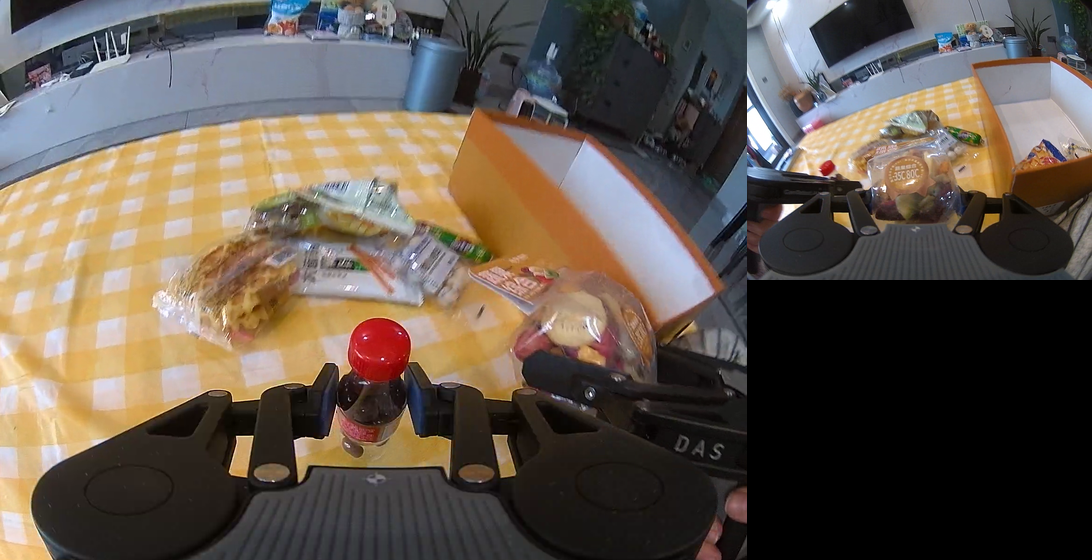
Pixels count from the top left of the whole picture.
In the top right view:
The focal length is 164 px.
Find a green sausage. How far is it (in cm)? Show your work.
Pixel: (965, 136)
Endpoints: (948, 132), (984, 141)
Apparent span = √((984 − 948)² + (141 − 132)²) = 37 px
True span ≈ 7.2 cm
Distance = focal length × true span / apparent span = 164 × 7.2 / 37 = 31.9 cm
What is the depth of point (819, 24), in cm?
142.0
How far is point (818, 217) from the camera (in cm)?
5.8
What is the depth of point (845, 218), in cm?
26.4
